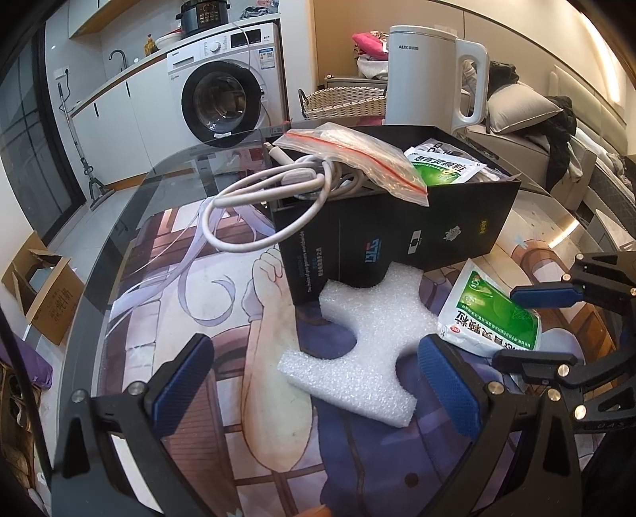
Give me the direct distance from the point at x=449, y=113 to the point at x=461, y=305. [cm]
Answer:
37.0
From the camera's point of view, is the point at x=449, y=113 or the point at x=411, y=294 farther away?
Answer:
point at x=449, y=113
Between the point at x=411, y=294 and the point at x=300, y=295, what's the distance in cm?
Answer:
6.7
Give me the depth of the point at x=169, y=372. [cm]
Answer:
7.1
